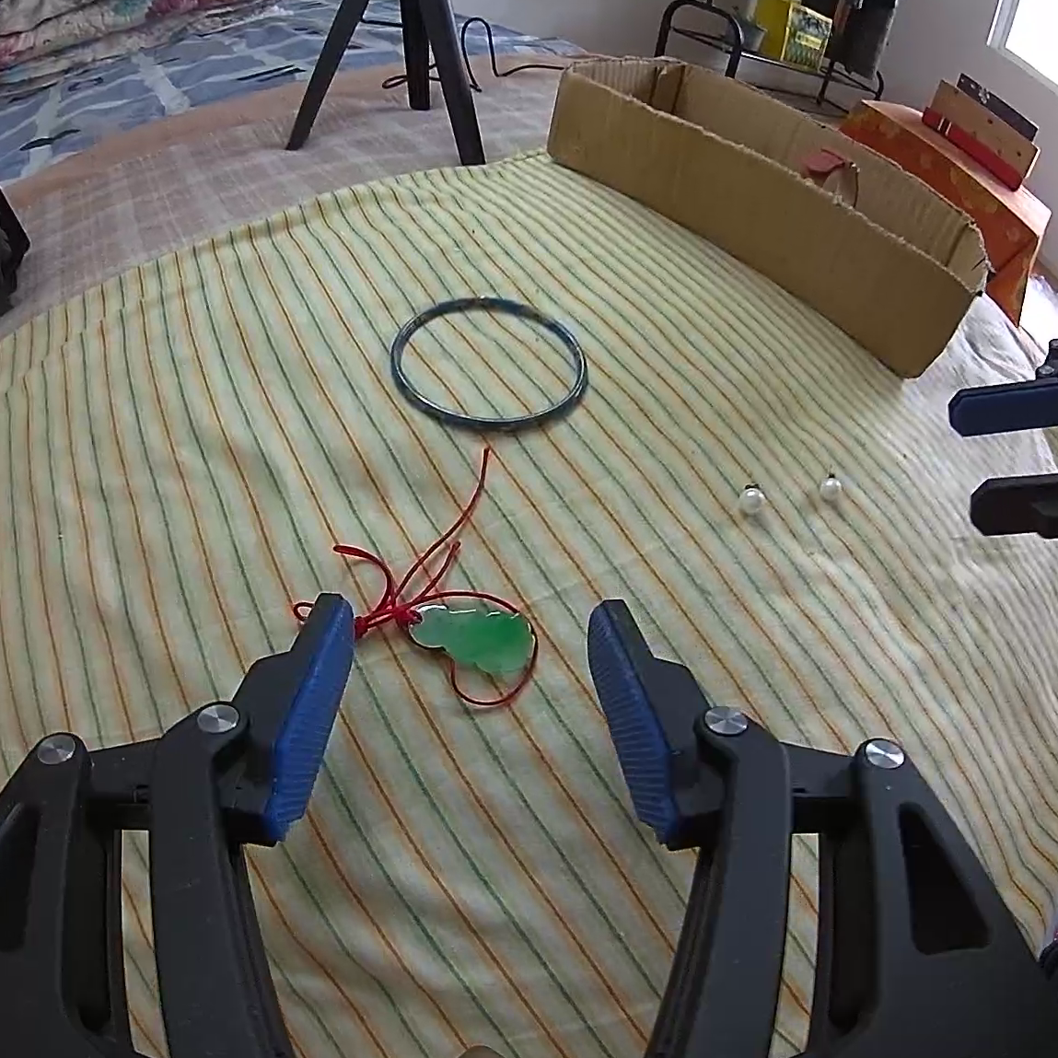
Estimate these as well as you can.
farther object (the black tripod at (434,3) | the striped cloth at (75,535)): The black tripod
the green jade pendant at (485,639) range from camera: 0.139 m
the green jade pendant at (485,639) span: 0.030 m
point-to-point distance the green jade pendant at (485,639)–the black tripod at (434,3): 0.327 m
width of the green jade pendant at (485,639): 0.016 m
